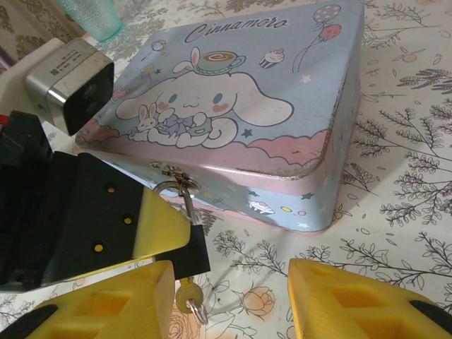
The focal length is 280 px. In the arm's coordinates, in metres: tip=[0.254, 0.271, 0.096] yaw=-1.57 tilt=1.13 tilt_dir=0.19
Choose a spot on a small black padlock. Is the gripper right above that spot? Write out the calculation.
Small black padlock: at (188, 259)
Spot straight below the gripper: (286, 314)
Gap right in the image ≈ -0.043 m
Gap up in the image ≈ 0.026 m
Image right, in the arm's axes = (cos(yaw), sin(yaw)) = (cos(-1.57), sin(-1.57)) = (0.001, -1.000)
Image up, in the arm's axes = (-sin(yaw), cos(yaw)) = (1.000, 0.001)
Move = gap right × image right + gap up × image up = -0.043 × (0.001, -1.000) + 0.026 × (1.000, 0.001) = (0.026, 0.043) m
Goal = tip + move = (0.254, 0.271) + (0.026, 0.043) = (0.280, 0.314) m
Length of the move = √(0.026² + 0.043²) = 0.050 m
Lined up (within 0.02 m)? 0.050 ≥ 0.02, so no
